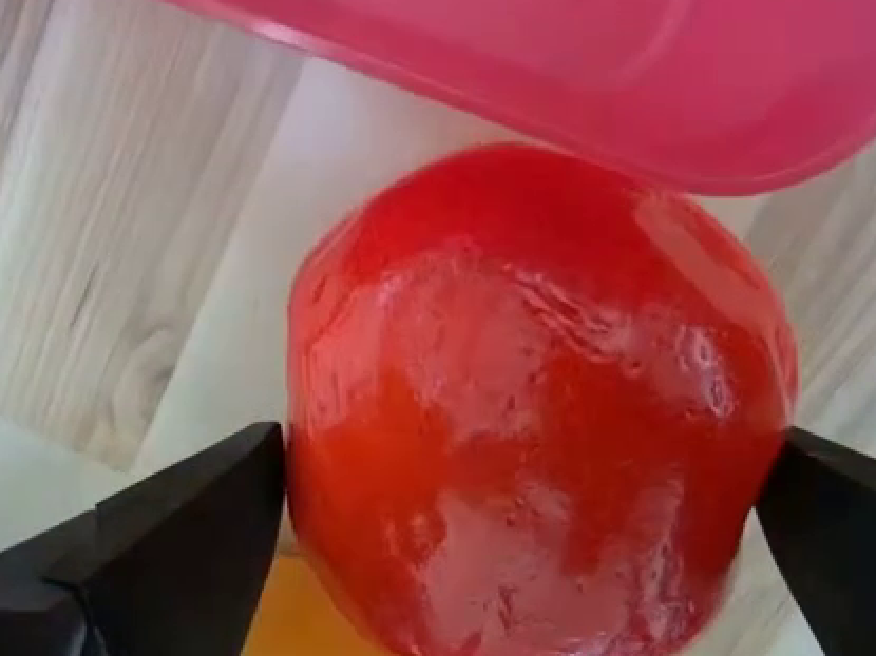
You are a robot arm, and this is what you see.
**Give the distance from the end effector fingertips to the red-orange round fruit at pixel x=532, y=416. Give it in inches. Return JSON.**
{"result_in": 1.1}

